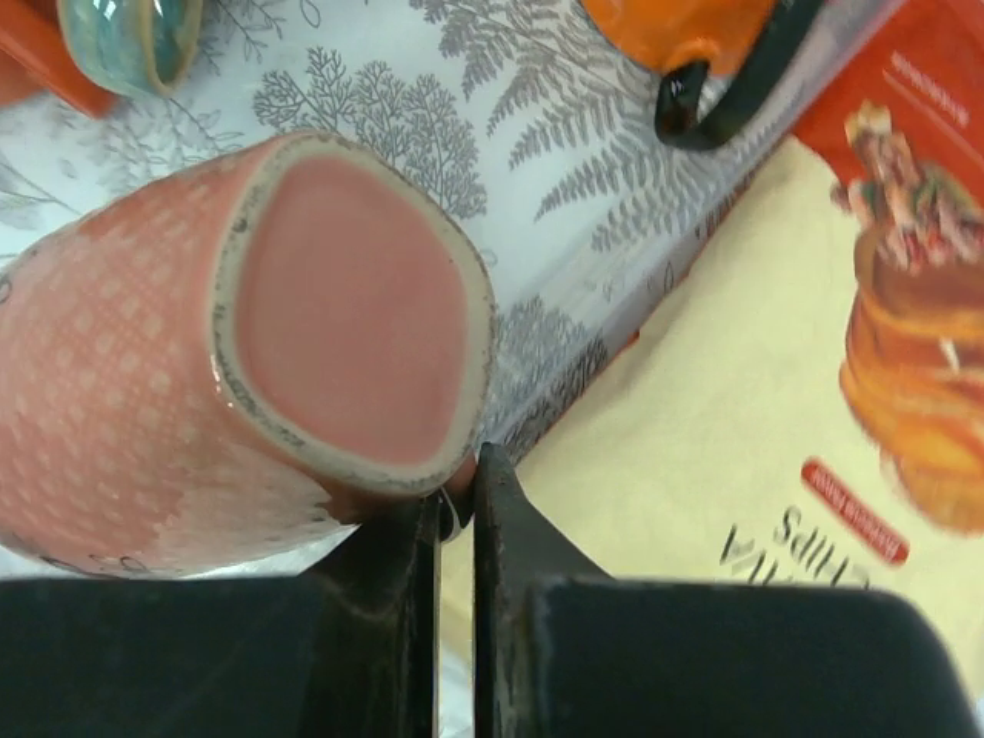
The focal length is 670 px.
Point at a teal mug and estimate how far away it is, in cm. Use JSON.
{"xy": [131, 37], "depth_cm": 14.2}
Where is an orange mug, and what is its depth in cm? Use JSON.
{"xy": [692, 39], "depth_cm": 19.5}
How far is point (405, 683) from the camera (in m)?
0.05
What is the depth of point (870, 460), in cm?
21.3
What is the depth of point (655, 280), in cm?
22.5
